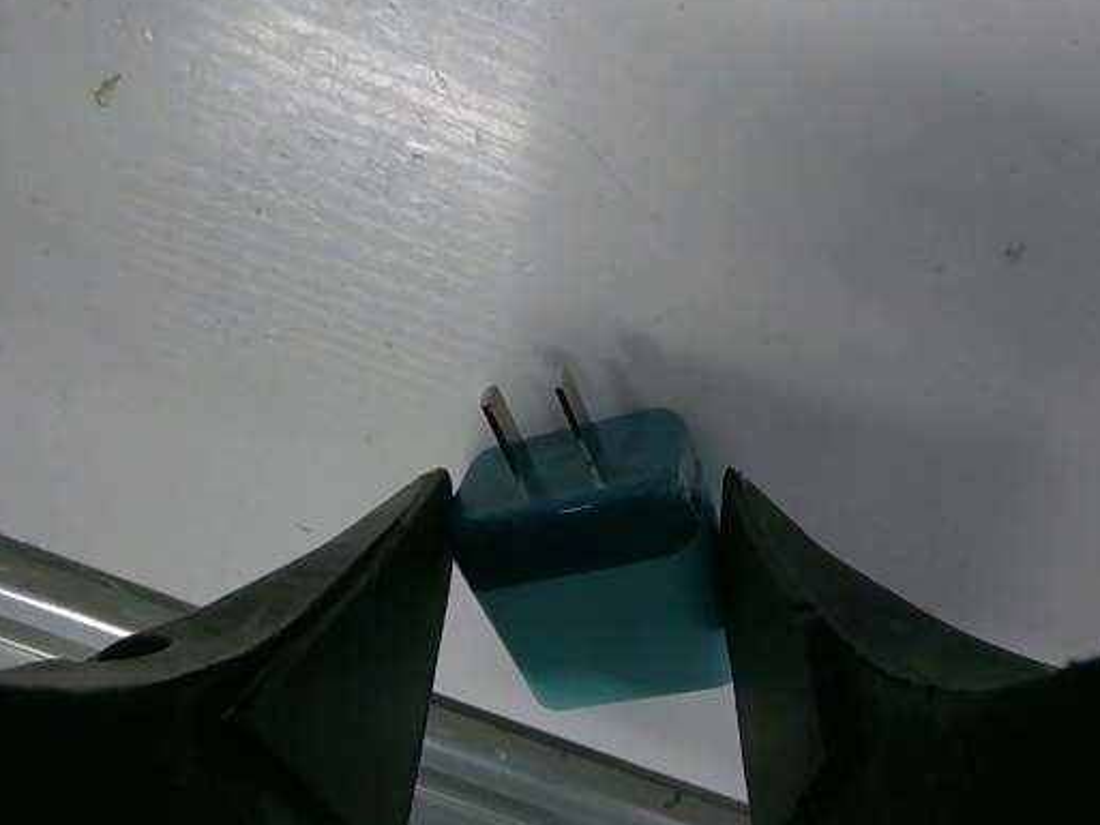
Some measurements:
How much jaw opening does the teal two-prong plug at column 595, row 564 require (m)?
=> about 0.043 metres
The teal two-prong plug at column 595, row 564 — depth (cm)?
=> about 13.5 centimetres
